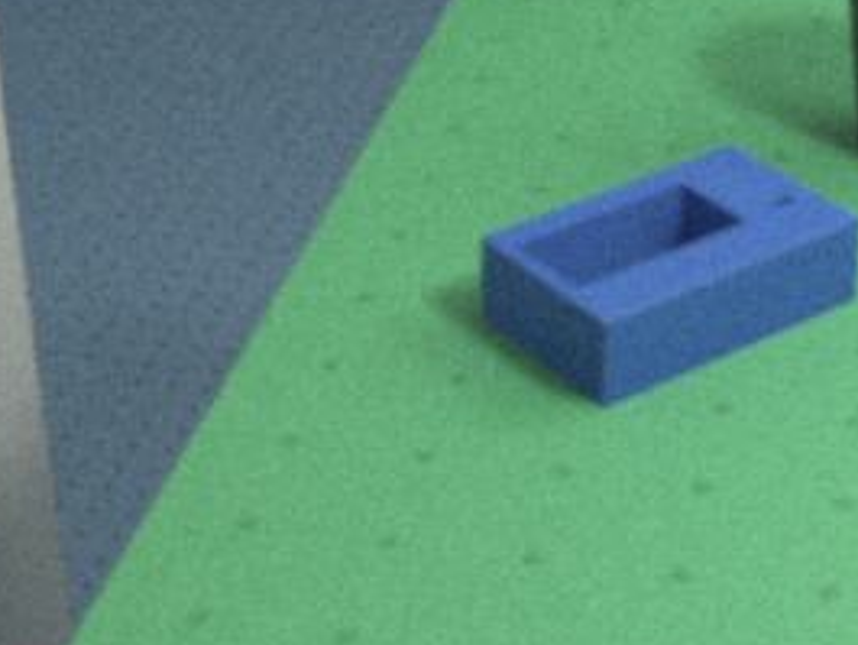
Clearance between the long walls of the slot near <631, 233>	1.4 inches
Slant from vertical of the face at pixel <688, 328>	0 deg
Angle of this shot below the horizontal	32 deg
